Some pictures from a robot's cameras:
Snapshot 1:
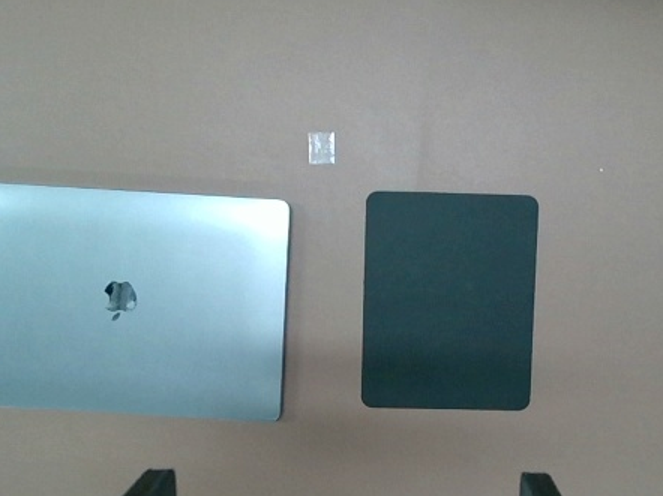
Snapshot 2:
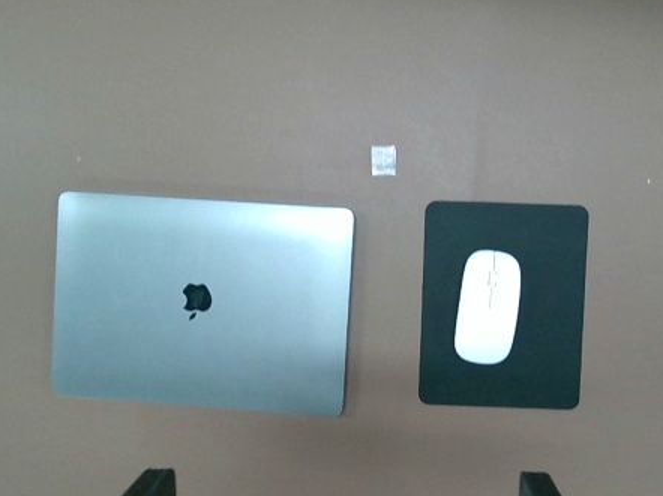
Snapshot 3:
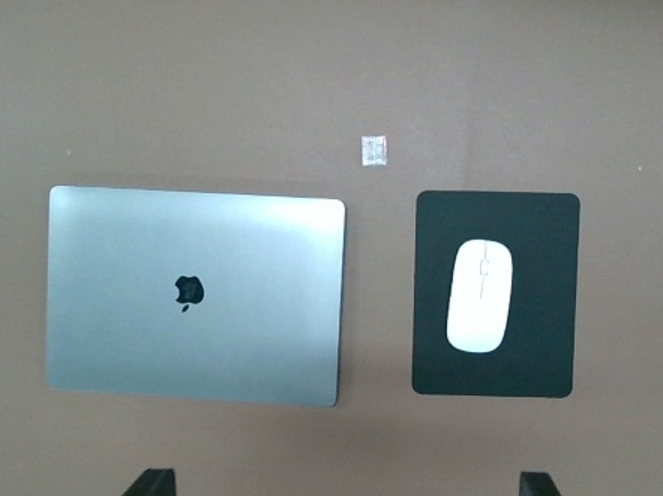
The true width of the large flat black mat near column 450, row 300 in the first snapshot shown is 16.2 cm.
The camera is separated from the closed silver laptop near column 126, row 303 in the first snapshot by 54.4 cm.
